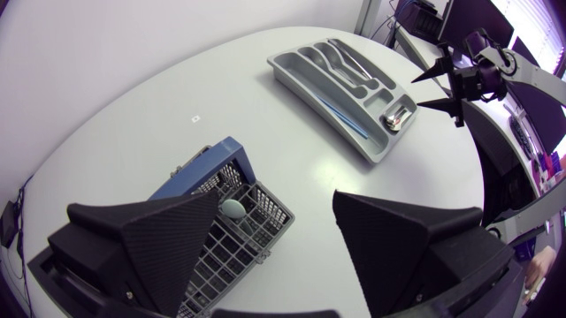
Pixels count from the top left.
**Question:** Depth-wise, how much farther is the spot at (260, 78) than the spot at (224, 112)? Answer in centimeters.
**Answer:** 7.0 centimeters behind.

**Question:** What distance is the blue panel near (208, 168) from the camera at? Answer in centimeters.
**Answer:** That's 14.1 centimeters.

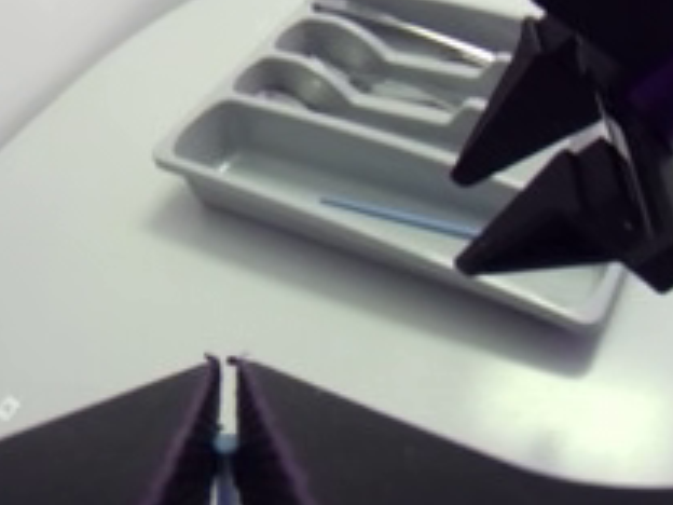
**Question:** Depth-wise, how much farther is the spot at (354, 30) than the spot at (134, 419)? Answer in centimeters.
**Answer:** 57.1 centimeters behind.

**Question:** What distance is the spot at (189, 69) from the camera at? Answer in centimeters.
**Answer:** That's 74.4 centimeters.

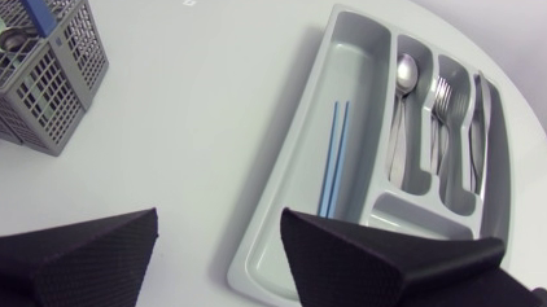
**Question:** What distance is the organizer near (358, 39) from the camera at? Answer in centimeters.
**Answer:** That's 38.0 centimeters.

